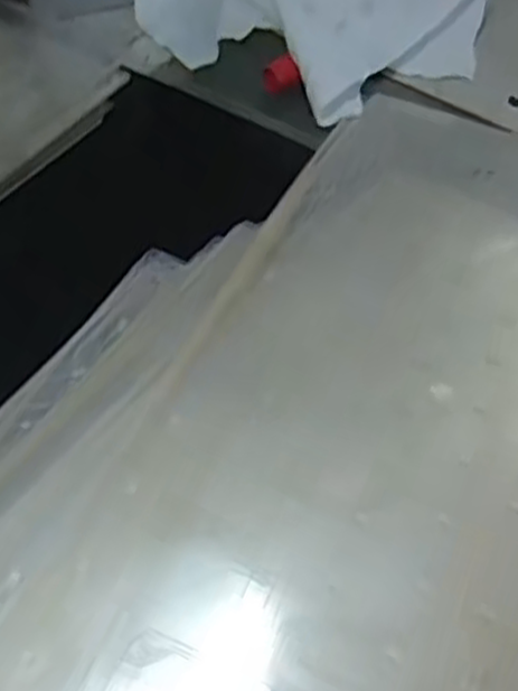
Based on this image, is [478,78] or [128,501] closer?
[128,501]

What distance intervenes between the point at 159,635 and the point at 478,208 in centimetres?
18.2

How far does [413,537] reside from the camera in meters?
0.229

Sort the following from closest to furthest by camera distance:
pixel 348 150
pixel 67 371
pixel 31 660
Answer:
pixel 31 660, pixel 67 371, pixel 348 150

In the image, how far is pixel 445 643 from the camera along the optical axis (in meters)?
0.213

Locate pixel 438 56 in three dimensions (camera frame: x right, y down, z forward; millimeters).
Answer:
(83, -133, 393)

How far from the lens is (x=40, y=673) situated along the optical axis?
20.6cm

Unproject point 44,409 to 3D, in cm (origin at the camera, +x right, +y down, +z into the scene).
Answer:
(-6.6, 1.9, 27.9)

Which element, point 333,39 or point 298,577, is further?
point 333,39

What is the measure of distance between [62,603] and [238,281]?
0.112m

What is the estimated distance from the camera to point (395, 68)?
0.391 m

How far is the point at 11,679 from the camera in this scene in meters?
0.204

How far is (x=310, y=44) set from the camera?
36.8 cm

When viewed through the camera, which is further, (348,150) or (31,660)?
(348,150)

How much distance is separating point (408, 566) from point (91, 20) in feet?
0.994

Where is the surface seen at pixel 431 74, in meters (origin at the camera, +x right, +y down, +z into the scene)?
(0.079, -0.124, 0.391)

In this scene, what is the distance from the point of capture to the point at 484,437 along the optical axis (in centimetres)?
24.4

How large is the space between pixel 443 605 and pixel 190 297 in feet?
0.432

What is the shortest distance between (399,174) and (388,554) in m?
0.150

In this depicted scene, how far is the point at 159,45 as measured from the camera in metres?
0.403

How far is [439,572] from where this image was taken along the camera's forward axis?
223 mm

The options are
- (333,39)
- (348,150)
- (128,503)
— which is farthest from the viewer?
(333,39)

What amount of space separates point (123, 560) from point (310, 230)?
0.416ft
